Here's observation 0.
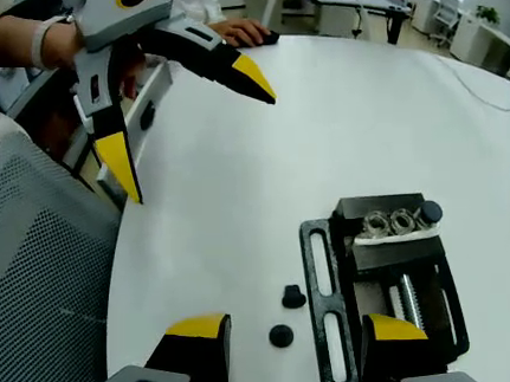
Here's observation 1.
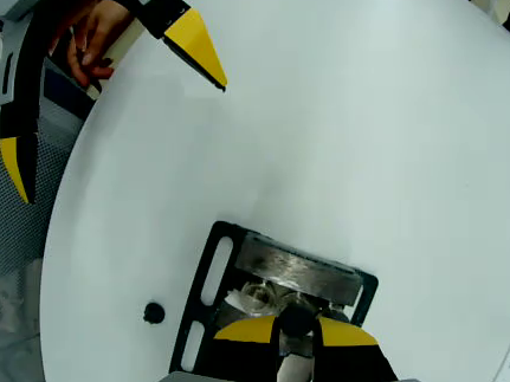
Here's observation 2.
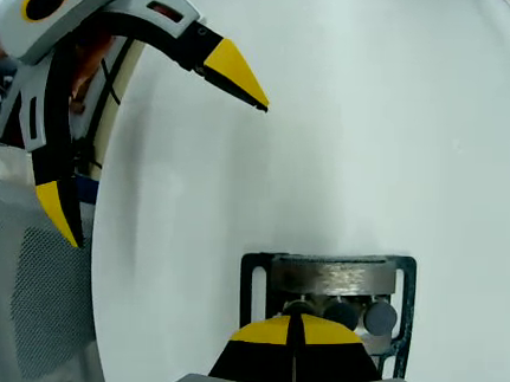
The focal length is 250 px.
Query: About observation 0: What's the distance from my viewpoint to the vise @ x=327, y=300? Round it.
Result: 17 cm
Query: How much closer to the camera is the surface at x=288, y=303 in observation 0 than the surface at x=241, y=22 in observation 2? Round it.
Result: 9 cm
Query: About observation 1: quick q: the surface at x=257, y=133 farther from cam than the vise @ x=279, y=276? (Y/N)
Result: Y
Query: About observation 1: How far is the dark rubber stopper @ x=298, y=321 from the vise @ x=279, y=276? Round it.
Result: 3 cm
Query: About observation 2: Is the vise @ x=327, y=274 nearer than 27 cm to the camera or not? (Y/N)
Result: Y
